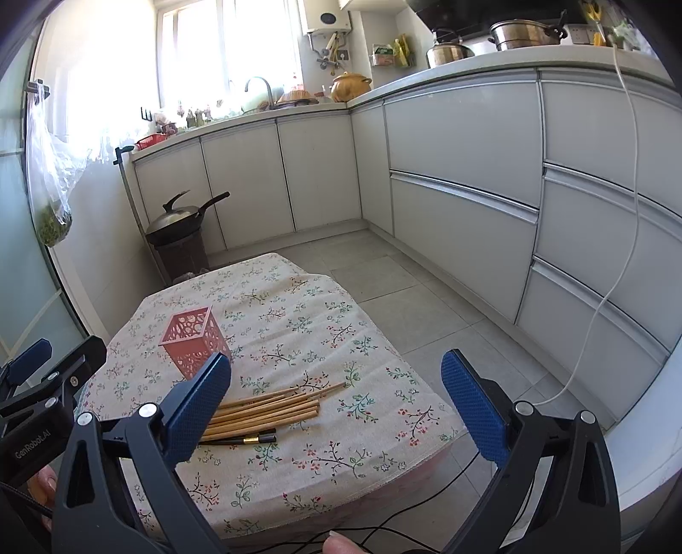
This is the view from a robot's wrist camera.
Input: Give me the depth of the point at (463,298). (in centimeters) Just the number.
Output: 89.0
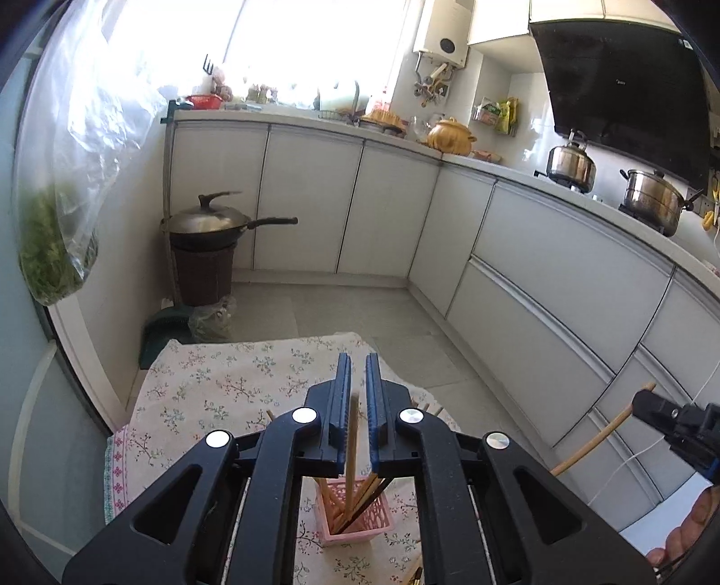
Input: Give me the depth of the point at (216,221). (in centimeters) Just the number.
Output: 80.4
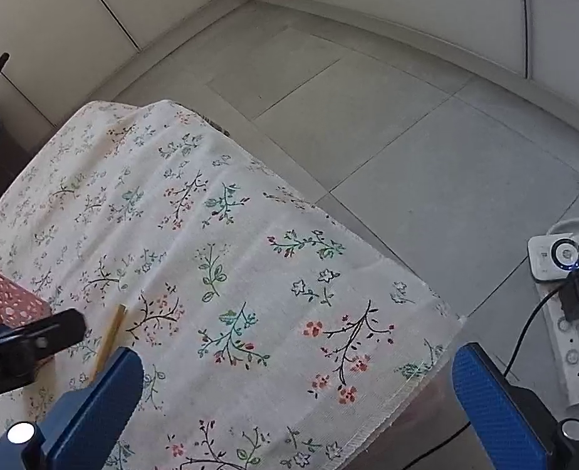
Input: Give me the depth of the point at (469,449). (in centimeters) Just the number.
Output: 35.4
